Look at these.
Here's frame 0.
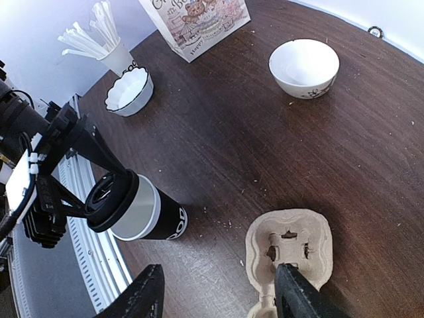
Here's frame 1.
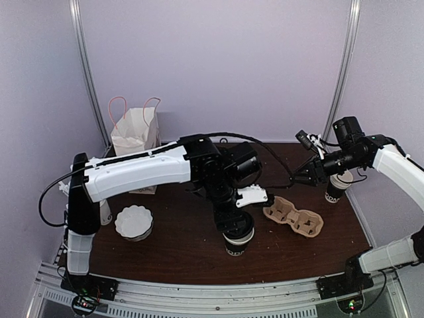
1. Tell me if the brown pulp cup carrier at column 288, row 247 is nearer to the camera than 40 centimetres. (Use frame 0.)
yes
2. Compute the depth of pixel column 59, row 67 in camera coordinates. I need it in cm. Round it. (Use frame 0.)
62
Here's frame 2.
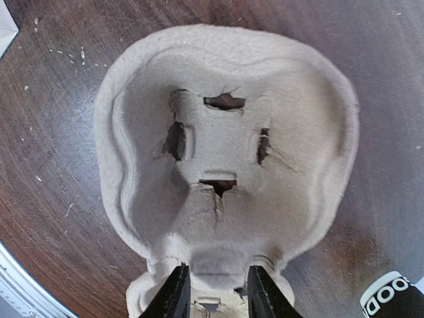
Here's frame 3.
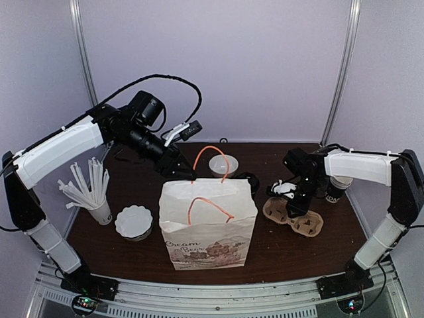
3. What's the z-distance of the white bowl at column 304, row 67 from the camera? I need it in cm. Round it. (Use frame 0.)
37
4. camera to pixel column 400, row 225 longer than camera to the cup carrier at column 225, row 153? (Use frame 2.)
yes
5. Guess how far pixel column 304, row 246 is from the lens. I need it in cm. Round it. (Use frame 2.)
10
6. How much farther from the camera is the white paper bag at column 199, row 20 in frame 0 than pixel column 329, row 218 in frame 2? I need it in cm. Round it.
35
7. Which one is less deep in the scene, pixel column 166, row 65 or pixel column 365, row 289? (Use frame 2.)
pixel column 166, row 65
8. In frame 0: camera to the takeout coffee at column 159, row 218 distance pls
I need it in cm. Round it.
27
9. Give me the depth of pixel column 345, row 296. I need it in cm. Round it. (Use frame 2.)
18
